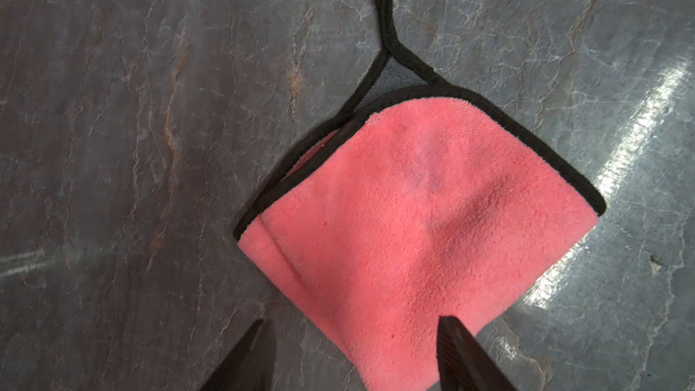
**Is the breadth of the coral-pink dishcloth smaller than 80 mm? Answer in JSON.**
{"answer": false}

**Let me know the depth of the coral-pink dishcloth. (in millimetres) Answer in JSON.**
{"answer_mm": 182}

